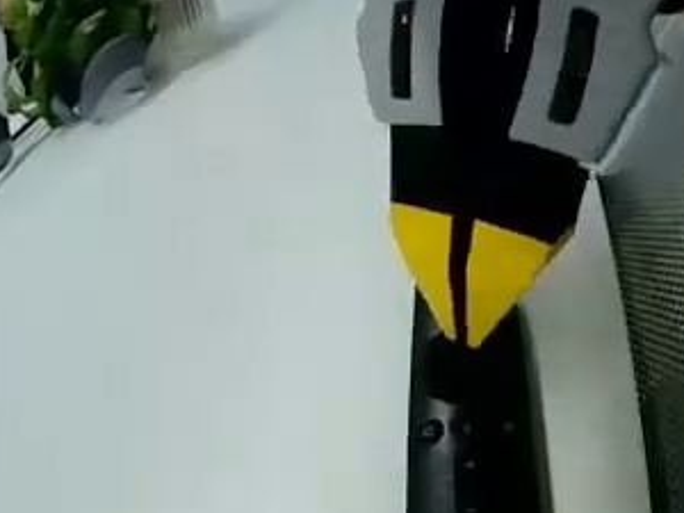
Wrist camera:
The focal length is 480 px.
**Question:** Checking: how far is the point at column 240, row 167 from the point at column 128, row 413, in inches? Number only.
**Answer:** 6.8

**Question:** I'm trying to figure out if the point at column 676, row 174 or the point at column 500, row 286 is closer to the camera. Which?
**Answer:** point at column 500, row 286

**Question:** Range to the point at column 240, row 167, in inches? Number only.
**Answer:** 12.2

**Question:** Where along the depth axis is the point at column 368, row 354, counting from the camera, in inches? Number only.
**Answer:** 6.9

**Question:** Next: the point at column 322, row 365 or the point at column 204, row 263, which is closer to the camera?
**Answer:** point at column 322, row 365

